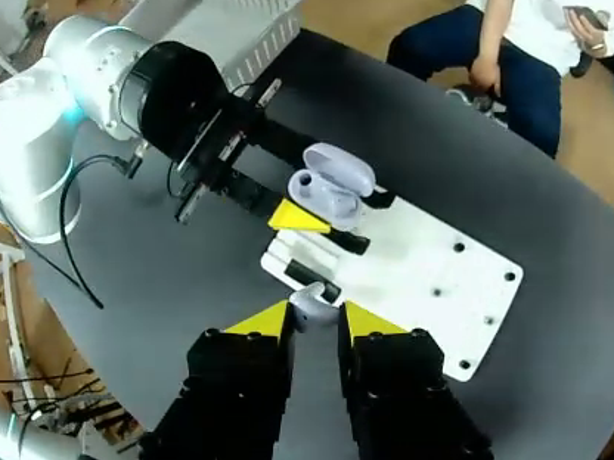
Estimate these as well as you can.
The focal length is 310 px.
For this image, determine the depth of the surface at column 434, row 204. Approximately 37.1 cm.
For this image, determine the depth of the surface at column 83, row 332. Approximately 40.7 cm.
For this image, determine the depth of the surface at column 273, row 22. Approximately 37.6 cm.
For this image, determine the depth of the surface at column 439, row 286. Approximately 34.4 cm.
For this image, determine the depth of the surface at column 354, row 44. Approximately 130.0 cm.
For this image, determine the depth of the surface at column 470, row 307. Approximately 33.3 cm.
